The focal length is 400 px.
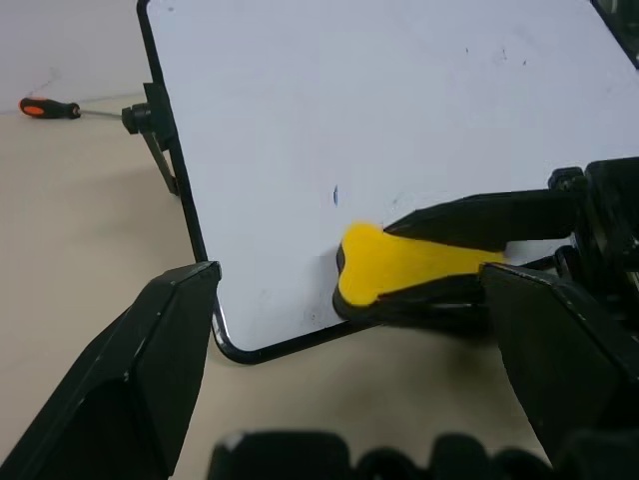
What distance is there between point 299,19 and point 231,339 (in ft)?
0.591

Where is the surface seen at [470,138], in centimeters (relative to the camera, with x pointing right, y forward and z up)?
(8.2, 20.8, 5.5)

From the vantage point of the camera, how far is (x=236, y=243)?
0.168 meters

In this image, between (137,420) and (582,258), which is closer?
(137,420)

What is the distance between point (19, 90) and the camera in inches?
16.39

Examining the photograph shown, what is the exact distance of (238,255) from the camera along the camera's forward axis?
0.547ft

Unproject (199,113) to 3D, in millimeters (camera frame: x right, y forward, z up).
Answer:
(-57, 189, 62)

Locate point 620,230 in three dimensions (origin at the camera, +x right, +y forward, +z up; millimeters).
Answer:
(96, 122, 4)

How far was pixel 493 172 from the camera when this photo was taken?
20.2 centimetres

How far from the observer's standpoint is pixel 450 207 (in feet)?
0.498

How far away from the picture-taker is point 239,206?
0.175 m

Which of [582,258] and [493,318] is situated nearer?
[493,318]

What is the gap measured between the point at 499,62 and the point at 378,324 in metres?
0.178

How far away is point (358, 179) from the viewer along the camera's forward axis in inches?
7.43

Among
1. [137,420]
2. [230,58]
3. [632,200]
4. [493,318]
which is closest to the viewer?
[137,420]

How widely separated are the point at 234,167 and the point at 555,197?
133 mm

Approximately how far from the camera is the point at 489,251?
0.538ft

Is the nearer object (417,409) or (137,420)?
(137,420)

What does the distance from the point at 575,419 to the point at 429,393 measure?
85 mm

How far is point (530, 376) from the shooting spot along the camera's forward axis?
8.1cm

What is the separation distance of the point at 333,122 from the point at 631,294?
0.466 feet

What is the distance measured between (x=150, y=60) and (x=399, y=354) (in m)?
0.185

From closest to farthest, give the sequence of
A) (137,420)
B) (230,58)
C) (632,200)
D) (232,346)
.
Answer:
(137,420) < (632,200) < (232,346) < (230,58)
